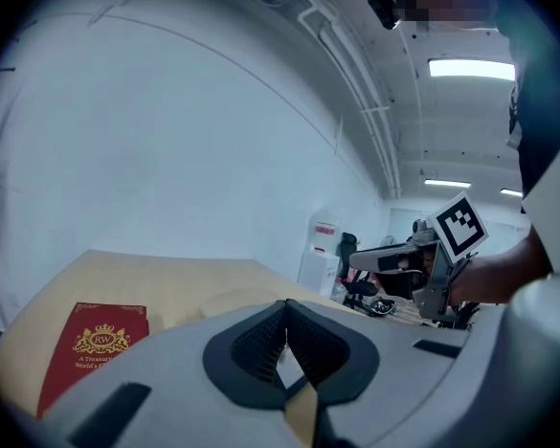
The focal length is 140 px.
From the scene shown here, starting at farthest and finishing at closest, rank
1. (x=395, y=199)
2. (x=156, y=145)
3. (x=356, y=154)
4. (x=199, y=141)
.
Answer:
(x=395, y=199), (x=356, y=154), (x=199, y=141), (x=156, y=145)

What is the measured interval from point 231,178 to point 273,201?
1.249ft

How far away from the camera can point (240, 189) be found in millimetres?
936

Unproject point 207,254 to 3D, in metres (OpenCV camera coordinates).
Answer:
(-0.450, 0.184, 0.827)

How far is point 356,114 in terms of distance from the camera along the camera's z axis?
7.117ft

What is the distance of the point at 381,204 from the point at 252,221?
4.551m

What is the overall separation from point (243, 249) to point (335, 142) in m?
1.765

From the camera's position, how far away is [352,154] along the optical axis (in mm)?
2133

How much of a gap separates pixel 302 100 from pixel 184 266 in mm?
1742

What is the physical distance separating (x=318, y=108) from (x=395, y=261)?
1895 mm

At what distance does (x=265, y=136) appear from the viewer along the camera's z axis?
3.296ft

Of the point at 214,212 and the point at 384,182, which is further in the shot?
the point at 384,182

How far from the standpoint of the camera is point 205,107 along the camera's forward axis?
2.239 ft

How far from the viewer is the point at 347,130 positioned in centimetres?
196.3

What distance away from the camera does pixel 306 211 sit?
1.443 meters

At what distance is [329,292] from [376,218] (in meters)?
3.288

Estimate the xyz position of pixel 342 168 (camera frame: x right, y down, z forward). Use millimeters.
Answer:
(880, -802, 1896)

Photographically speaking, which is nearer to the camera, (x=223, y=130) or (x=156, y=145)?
(x=156, y=145)

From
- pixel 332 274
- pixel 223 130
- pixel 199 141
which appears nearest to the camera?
pixel 199 141

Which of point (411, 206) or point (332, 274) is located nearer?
point (332, 274)

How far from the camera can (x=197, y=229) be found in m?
0.776

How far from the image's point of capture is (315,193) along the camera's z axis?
1512 mm

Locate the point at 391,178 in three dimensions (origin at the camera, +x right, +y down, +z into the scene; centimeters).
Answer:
(270.8, -113.6, 295.5)
